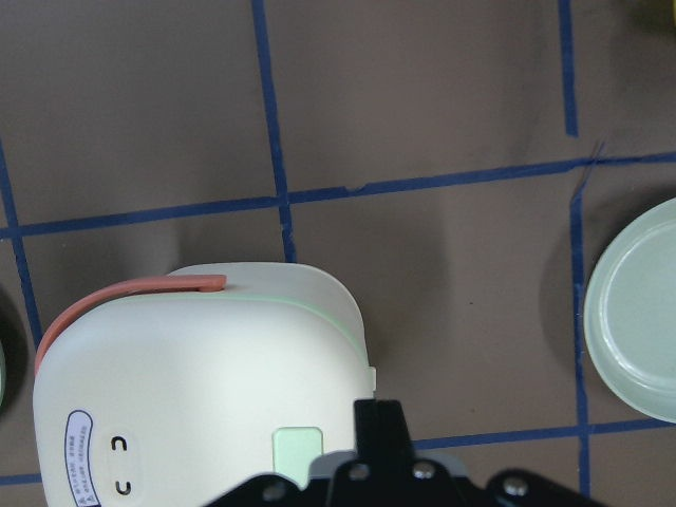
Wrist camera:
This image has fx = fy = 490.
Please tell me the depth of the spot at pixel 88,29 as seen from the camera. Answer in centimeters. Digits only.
39.7
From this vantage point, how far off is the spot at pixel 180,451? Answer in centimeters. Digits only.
25.5
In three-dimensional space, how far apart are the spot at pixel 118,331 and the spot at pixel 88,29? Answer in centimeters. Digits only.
28.1
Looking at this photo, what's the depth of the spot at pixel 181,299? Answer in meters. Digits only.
0.270
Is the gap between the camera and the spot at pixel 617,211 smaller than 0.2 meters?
no
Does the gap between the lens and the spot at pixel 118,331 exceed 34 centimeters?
no
